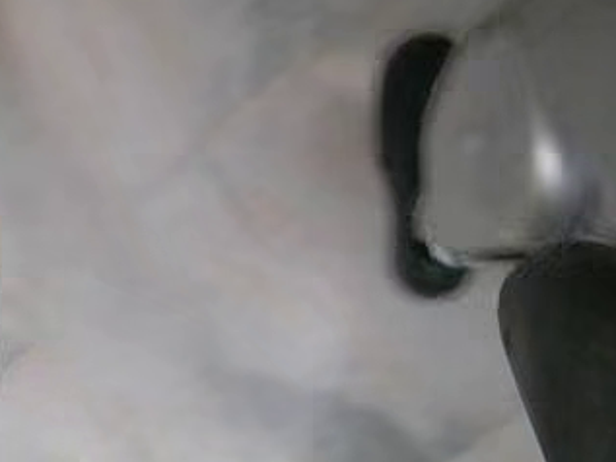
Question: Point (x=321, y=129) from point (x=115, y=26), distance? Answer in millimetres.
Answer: 172 millimetres.

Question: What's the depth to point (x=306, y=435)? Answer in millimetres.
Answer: 630 millimetres.

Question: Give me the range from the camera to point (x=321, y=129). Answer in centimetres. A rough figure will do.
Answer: 60 centimetres.

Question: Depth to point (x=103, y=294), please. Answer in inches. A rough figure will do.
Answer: 24 inches.

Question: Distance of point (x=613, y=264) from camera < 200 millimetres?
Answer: Yes.

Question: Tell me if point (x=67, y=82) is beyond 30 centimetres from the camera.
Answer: Yes.

